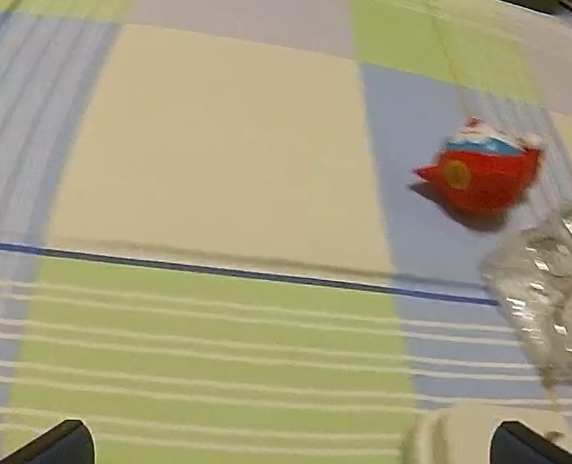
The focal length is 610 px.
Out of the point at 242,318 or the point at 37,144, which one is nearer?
the point at 242,318

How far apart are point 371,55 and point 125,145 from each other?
0.597ft

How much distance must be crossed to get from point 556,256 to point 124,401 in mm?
202

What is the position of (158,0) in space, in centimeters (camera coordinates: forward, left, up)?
(36.1, 8.0, 14.7)

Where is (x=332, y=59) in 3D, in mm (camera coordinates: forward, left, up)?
(361, -28, 106)

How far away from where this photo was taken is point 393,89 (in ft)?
1.167

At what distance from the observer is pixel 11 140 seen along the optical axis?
254 millimetres

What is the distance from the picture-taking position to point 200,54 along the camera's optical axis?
13.02 inches

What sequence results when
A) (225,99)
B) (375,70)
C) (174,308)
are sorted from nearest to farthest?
(174,308), (225,99), (375,70)

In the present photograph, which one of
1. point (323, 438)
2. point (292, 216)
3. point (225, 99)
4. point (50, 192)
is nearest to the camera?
point (323, 438)

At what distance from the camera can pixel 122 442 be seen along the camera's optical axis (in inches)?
7.17

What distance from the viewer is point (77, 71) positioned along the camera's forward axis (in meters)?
0.296

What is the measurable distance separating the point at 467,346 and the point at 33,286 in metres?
0.175

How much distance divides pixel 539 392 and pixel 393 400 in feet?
0.232

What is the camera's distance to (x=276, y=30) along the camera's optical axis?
368 millimetres

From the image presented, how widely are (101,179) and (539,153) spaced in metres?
0.215

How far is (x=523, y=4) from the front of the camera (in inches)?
20.49

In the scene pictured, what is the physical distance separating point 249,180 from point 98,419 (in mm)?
131

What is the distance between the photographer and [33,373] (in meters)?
0.189

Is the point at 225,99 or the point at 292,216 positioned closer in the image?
the point at 292,216

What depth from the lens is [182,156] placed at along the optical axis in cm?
27.4

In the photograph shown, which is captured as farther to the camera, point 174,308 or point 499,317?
point 499,317

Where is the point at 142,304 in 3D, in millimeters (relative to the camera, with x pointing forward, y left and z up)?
(219, 53, -26)
